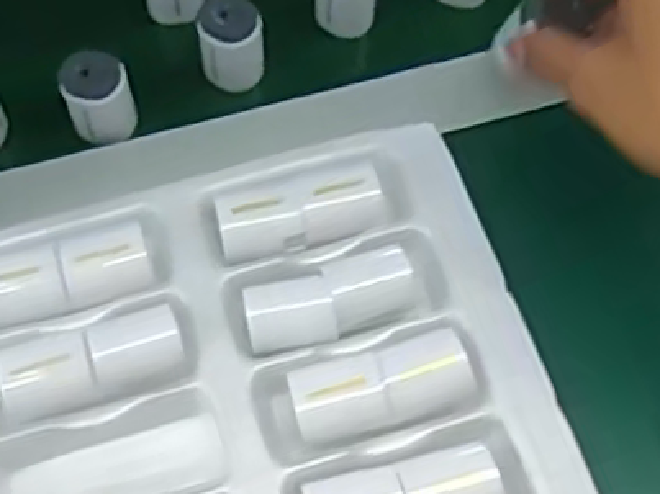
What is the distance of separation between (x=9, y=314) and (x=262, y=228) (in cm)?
11.1

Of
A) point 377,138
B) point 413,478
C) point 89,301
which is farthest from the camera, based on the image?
point 377,138

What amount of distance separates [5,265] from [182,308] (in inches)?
3.02

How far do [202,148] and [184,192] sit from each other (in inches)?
1.04

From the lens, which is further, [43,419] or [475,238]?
[475,238]

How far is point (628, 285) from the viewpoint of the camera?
45.9 cm

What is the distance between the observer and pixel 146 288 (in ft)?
1.364

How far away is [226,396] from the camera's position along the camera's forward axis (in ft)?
1.304

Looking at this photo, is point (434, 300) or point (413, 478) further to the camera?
point (434, 300)

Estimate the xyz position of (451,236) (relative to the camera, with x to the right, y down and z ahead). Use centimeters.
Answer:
(5.2, -0.5, 43.1)

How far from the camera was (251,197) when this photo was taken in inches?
16.77

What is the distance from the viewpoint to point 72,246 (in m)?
0.413

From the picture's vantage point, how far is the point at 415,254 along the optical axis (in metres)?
0.431

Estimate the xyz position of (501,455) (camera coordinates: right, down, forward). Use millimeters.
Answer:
(66, 81, 393)

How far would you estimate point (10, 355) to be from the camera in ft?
1.279

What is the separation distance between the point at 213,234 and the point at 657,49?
0.617 ft

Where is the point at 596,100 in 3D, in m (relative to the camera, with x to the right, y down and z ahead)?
(0.101, -0.056, 0.386)

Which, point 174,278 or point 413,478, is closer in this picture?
point 413,478

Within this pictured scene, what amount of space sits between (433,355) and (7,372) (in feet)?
0.548

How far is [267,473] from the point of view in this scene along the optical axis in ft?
1.256

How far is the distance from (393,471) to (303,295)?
0.253ft

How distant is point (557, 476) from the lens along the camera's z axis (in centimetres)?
38.7

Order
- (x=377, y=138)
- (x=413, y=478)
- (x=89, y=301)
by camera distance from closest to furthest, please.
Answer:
1. (x=413, y=478)
2. (x=89, y=301)
3. (x=377, y=138)
